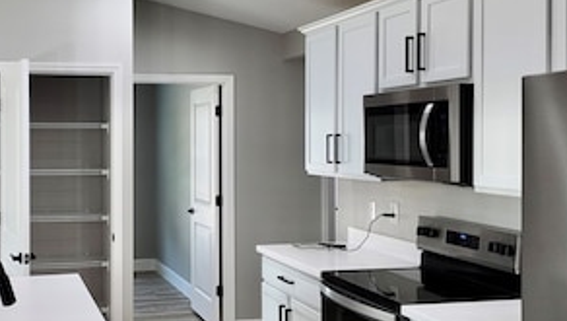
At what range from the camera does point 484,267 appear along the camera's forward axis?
3.08 meters

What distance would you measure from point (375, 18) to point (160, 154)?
4.43m

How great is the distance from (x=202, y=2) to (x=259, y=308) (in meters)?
2.40

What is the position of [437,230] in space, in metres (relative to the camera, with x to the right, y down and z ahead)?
(0.72, 0.33, 3.40)

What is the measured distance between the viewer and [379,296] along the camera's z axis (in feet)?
9.28

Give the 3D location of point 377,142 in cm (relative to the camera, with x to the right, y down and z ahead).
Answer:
(43, -9, 336)

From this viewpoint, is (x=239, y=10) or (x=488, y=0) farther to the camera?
(x=239, y=10)

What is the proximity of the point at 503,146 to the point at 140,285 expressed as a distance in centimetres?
517

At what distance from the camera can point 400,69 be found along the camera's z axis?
10.6ft

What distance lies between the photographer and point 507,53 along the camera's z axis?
2.63 meters

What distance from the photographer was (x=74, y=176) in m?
4.74

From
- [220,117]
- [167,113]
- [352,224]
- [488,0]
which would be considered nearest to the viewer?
[488,0]

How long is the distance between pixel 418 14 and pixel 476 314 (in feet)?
4.35

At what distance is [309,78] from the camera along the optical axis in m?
4.11

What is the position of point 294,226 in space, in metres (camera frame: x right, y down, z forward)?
(0.06, 0.52, 5.41)

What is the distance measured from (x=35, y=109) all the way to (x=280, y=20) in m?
1.89

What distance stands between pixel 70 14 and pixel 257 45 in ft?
5.26

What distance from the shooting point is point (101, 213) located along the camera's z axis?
4.79 meters

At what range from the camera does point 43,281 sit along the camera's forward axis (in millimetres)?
2864

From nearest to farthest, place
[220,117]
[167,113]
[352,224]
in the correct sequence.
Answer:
[352,224], [220,117], [167,113]

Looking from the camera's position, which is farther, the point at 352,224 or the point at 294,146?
the point at 294,146

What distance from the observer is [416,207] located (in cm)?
374

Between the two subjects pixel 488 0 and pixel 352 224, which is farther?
pixel 352 224
